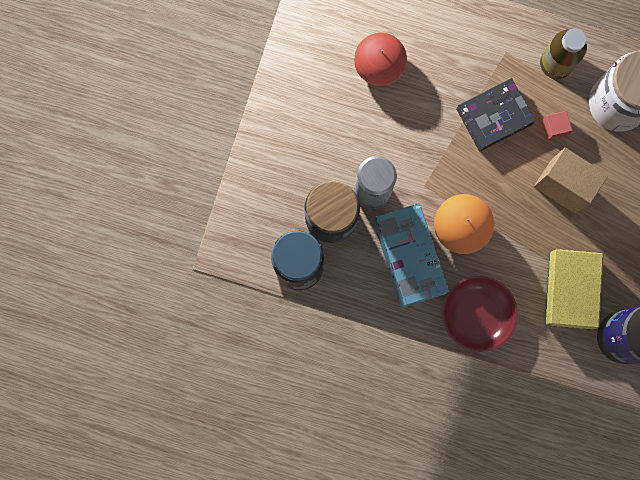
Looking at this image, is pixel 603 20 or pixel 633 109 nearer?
pixel 633 109

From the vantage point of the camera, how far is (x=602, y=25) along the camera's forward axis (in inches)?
97.40

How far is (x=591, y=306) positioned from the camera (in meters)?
1.517

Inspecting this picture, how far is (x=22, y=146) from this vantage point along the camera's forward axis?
244.0 centimetres

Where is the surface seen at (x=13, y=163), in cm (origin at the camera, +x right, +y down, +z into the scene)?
(-69.0, -17.2, 243.5)

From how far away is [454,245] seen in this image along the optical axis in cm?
150.6

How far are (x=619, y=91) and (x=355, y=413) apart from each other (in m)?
1.129

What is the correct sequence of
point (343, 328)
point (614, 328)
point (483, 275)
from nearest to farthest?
point (614, 328)
point (483, 275)
point (343, 328)

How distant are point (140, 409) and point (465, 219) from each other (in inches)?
44.55

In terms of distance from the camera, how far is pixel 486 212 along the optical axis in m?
1.504

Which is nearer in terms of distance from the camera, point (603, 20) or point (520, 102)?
point (520, 102)

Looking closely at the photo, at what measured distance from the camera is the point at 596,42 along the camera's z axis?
5.260ft

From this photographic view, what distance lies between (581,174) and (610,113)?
0.349 ft

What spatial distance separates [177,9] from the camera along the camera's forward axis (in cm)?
247.9

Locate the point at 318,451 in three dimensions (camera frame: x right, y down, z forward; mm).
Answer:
(-3, 461, 2358)

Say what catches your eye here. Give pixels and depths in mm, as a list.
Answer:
- bottle (563, 53): 1505 mm
- box (571, 181): 1482 mm

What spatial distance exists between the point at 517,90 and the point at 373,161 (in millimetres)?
270

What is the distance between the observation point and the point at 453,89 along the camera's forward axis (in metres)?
1.595
